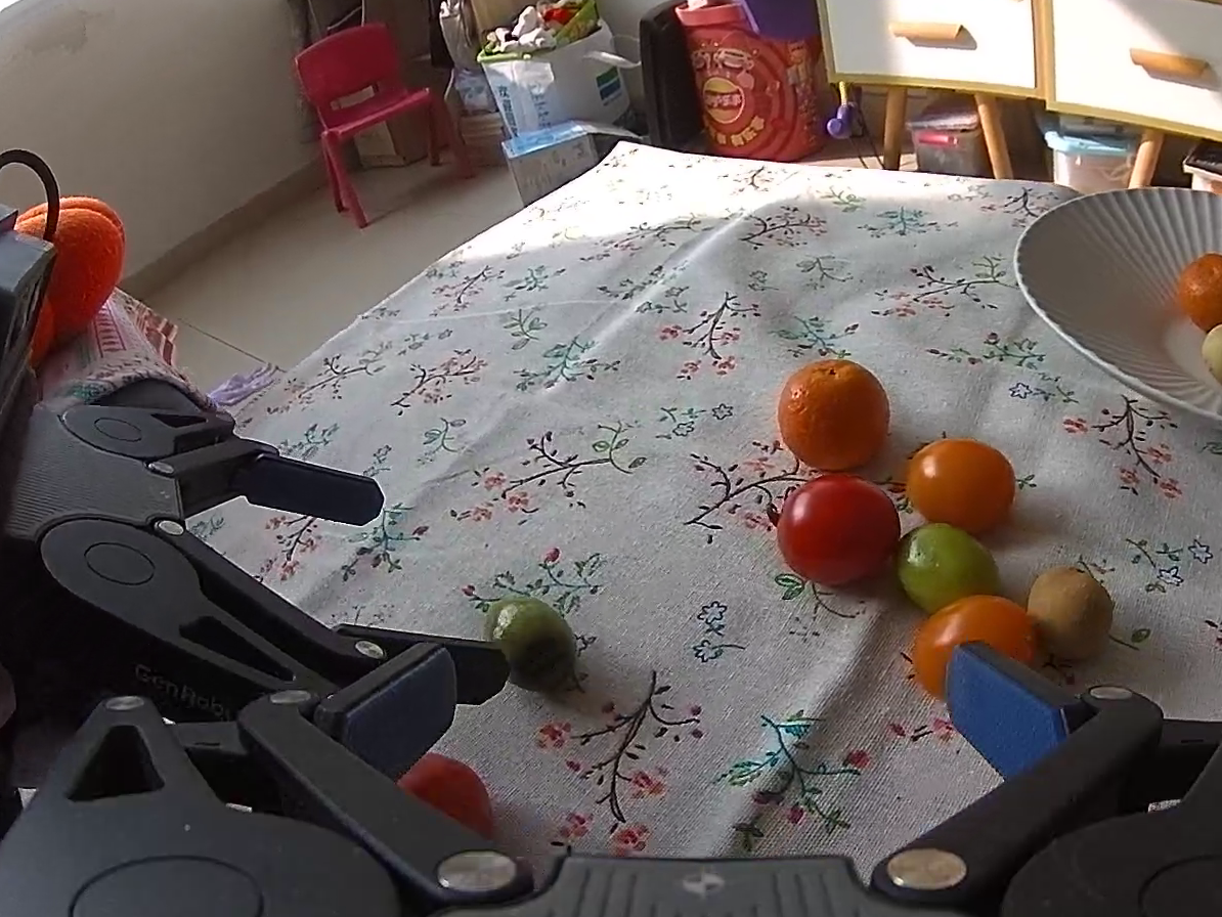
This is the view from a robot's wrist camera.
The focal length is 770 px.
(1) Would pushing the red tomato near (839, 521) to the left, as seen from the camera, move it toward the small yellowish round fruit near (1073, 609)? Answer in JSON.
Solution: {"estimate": "no"}
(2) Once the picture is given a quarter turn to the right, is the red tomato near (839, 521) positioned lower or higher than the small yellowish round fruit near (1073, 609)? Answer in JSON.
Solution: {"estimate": "higher"}
